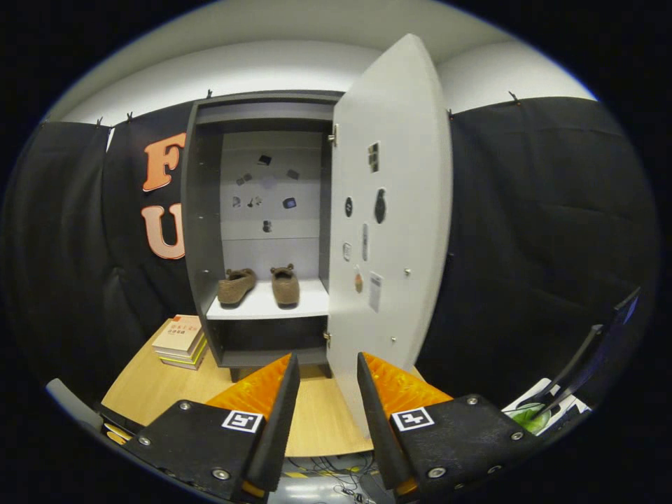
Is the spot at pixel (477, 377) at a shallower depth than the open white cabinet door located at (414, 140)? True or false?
False
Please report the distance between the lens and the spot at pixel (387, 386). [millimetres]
Roughly 98 millimetres from the viewpoint.
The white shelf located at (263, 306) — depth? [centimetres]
Close to 57.3 centimetres.
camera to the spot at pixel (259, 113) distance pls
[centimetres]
Close to 41.5 centimetres.
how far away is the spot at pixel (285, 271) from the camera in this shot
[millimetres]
Its depth is about 659 millimetres.
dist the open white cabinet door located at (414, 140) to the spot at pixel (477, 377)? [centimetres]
About 126.5 centimetres apart.
